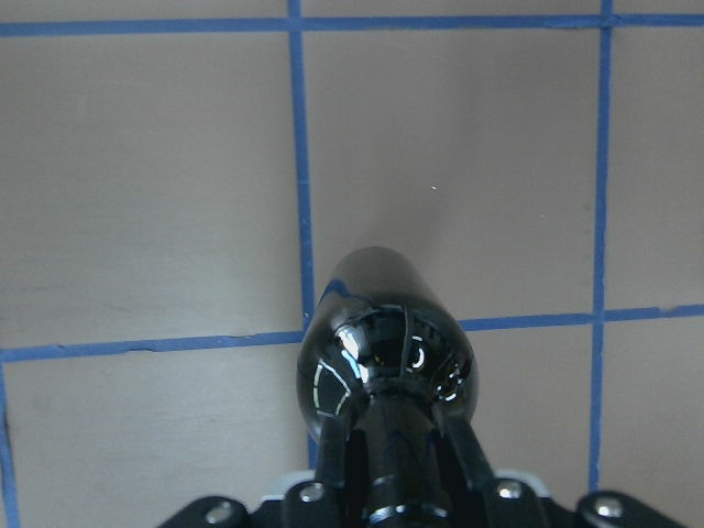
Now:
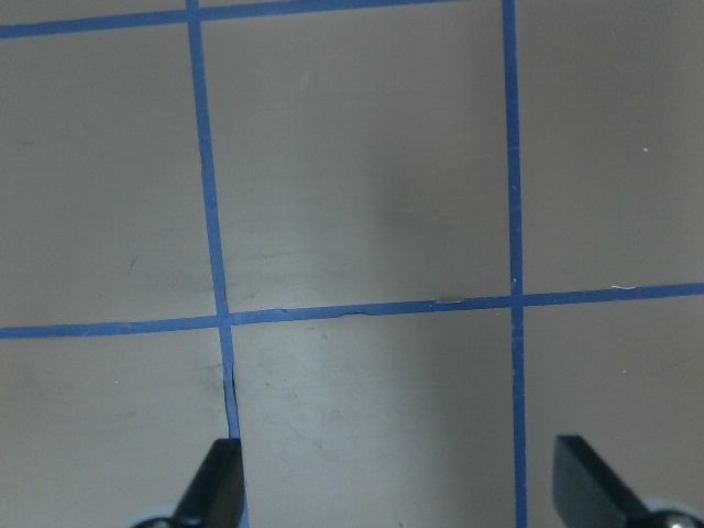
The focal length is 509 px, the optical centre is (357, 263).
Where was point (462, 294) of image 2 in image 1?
[253, 329]
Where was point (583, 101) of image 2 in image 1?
[371, 139]
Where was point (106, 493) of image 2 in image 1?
out of view
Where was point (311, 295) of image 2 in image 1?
[91, 330]
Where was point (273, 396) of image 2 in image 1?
[50, 438]
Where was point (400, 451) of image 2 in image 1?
[192, 492]
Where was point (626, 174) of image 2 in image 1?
[414, 212]
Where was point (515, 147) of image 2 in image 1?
[304, 182]
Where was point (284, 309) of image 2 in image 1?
[61, 345]
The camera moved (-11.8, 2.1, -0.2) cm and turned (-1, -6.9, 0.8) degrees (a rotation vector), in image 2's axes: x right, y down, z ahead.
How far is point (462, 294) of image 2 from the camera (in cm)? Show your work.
Match in image 1: (253, 329)
Lens distortion: small
Corrected for the turn = (253, 329) rotated by (1, 6.9, -0.8) degrees = (317, 320)
Disparity in x = 317 - 462 = -145 px
Pixels from centre = 317 - 357 = -40 px
Depth = (focal length · move right - pixels from centre · move ahead) / disparity = (509 · (-11.8) - (-40) · (-0.2)) / (-145) = (-6006.2 - 8) / (-145) = -6014.2 / (-145) = 41.5 cm
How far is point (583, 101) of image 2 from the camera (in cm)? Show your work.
Match in image 1: (371, 139)
Lens distortion: small
Corrected for the turn = (371, 139) rotated by (1, 6.9, -0.8) degrees = (431, 128)
Disparity in x = 431 - 583 = -152 px
Pixels from centre = 431 - 357 = 74 px
Depth = (focal length · move right - pixels from centre · move ahead) / disparity = (509 · (-11.8) - 74 · (-0.2)) / (-152) = (-6006.2 - (-14.8)) / (-152) = -5991.4 / (-152) = 39.4 cm
